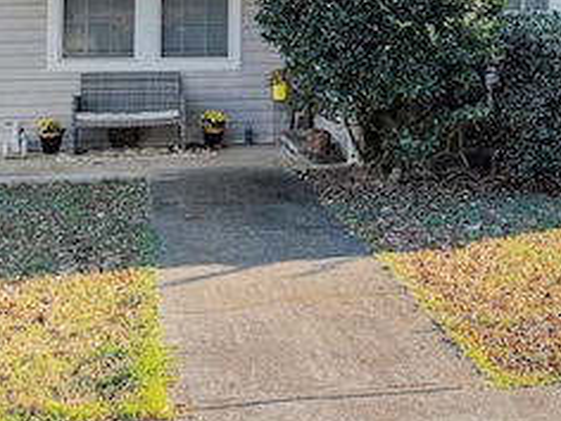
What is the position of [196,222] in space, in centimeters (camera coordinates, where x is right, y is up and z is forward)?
(-58, -7, 617)

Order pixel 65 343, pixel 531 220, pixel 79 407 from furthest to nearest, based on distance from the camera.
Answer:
pixel 531 220
pixel 65 343
pixel 79 407

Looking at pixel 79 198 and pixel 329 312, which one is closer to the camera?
pixel 329 312

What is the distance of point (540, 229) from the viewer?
5792mm

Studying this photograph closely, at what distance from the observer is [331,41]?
251 inches

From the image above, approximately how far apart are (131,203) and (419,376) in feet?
12.2

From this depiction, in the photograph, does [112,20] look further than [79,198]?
Yes

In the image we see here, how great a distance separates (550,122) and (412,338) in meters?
3.27

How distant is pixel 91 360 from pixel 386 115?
395cm

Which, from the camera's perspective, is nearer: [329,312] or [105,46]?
[329,312]

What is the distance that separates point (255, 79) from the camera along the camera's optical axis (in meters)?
9.67

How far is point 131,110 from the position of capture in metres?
9.34

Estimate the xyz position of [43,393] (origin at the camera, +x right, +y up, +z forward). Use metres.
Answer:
(-0.90, -0.69, 3.52)

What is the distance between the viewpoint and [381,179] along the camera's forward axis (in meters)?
7.35

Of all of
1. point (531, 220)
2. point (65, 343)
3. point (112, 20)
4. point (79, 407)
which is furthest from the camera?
point (112, 20)

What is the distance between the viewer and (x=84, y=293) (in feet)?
15.4

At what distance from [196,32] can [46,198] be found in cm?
314

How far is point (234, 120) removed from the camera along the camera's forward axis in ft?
31.7

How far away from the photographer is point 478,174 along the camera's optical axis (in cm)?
753

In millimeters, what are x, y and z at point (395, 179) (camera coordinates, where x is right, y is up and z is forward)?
(988, 270, 7230)

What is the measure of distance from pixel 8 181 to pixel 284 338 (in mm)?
4624

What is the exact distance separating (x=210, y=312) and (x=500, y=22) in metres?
3.56

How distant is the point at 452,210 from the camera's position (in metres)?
6.40
